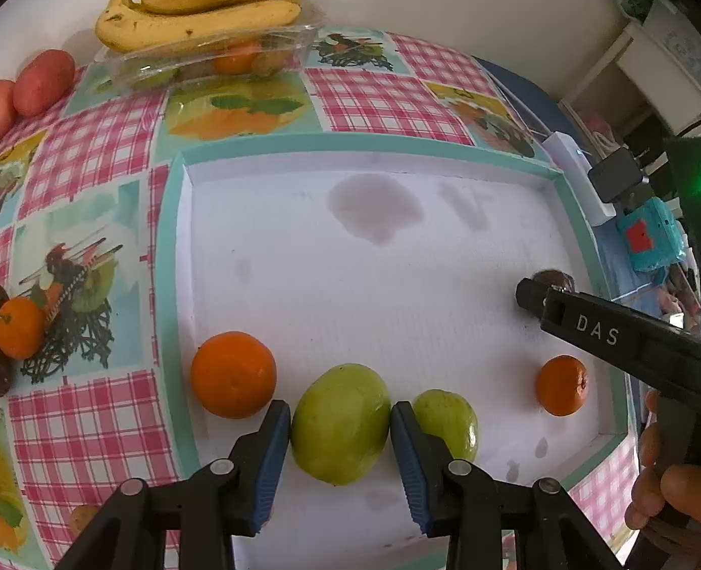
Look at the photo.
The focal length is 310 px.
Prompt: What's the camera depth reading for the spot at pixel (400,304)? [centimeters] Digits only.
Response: 16.5

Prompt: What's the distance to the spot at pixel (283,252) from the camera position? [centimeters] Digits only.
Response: 15.9

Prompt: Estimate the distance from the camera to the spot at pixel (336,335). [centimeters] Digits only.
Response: 15.1

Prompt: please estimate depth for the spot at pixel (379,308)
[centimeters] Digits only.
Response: 16.1

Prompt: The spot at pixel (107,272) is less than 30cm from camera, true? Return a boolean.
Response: True

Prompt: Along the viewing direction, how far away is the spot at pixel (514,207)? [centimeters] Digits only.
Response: 21.9

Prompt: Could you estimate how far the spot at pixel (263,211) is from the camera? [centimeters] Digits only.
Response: 16.5

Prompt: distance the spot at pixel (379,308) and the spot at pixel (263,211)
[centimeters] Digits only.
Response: 8.3

